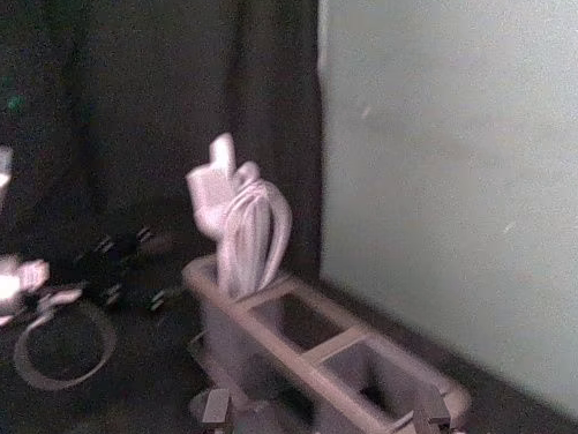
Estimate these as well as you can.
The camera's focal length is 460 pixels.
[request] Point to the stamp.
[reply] There isn't a stamp in this view.
